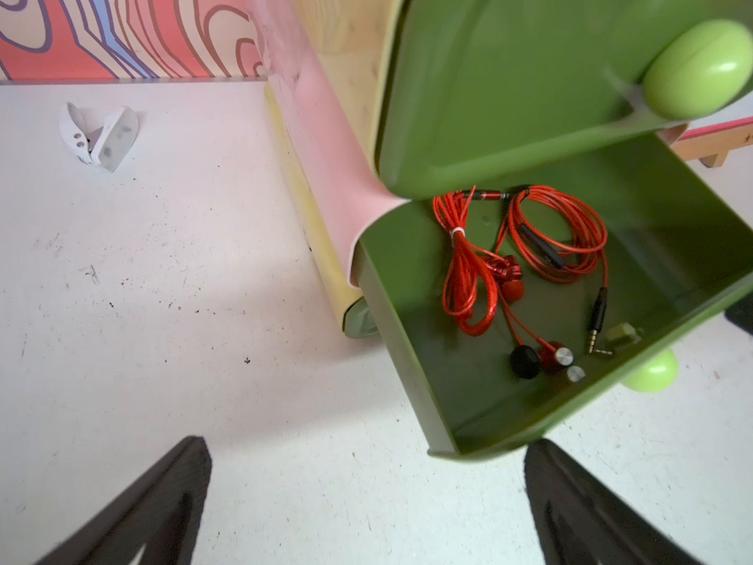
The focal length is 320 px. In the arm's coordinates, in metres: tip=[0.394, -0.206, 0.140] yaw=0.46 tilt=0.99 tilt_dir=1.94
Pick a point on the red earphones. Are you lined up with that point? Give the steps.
Red earphones: pixel (463, 293)
Spot straight below the gripper: (346, 463)
Offset right in the image ≈ 0.051 m
Offset up in the image ≈ 0.071 m
Image right, in the arm's axes = (cos(yaw), sin(yaw)) = (cos(0.46), sin(0.46)) = (0.896, 0.444)
Image up, in the arm's axes = (-sin(yaw), cos(yaw)) = (-0.444, 0.896)
Move = offset right · image right + offset up · image up = 0.051 · (0.896, 0.444) + 0.071 · (-0.444, 0.896) = (0.014, 0.086) m
New position = tip + move = (0.394, -0.206) + (0.014, 0.086) = (0.408, -0.120) m
Length of the move = √(0.014² + 0.086²) = 0.087 m
Lined up (within 0.02 m)? 0.087 ≥ 0.02, so no
